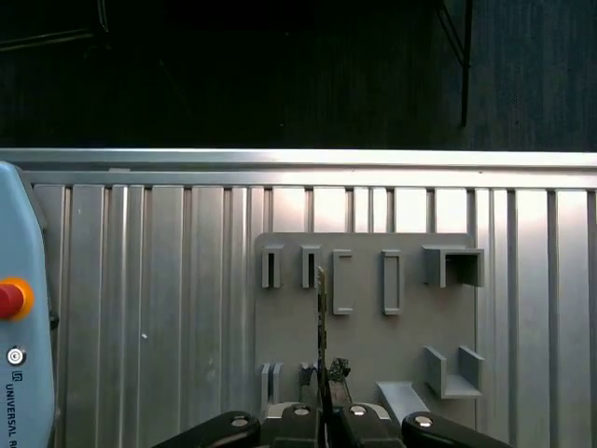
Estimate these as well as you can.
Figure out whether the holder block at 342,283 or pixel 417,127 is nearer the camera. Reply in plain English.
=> Comparing pixel 417,127 with the holder block at 342,283, the nearer to the camera is the holder block at 342,283.
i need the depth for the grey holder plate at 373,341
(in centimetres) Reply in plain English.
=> In this image, the depth of the grey holder plate at 373,341 is roughly 34.9 cm.
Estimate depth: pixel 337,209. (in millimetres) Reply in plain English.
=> From where the picture was taken, pixel 337,209 is about 359 mm away.
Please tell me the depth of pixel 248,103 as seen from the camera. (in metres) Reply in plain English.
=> The range from the camera to pixel 248,103 is 1.212 m.
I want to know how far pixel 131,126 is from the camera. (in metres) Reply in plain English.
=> Measured from the camera, pixel 131,126 is 1.217 m away.
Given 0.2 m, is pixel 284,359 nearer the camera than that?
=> No.
